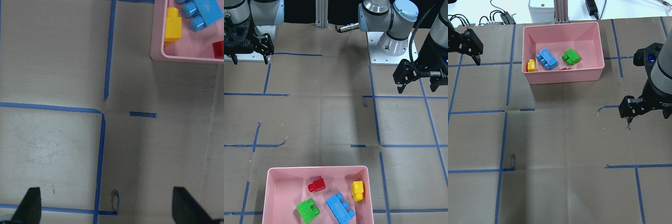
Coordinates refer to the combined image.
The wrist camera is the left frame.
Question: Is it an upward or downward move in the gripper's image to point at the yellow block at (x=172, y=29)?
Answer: up

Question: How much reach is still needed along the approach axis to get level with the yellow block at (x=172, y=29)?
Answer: approx. 25.8 cm

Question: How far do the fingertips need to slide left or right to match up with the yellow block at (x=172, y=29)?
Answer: 13.4 cm to the right

